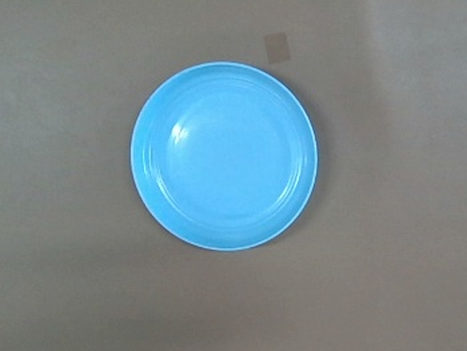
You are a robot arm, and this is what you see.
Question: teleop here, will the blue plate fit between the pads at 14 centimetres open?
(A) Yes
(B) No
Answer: (B) No

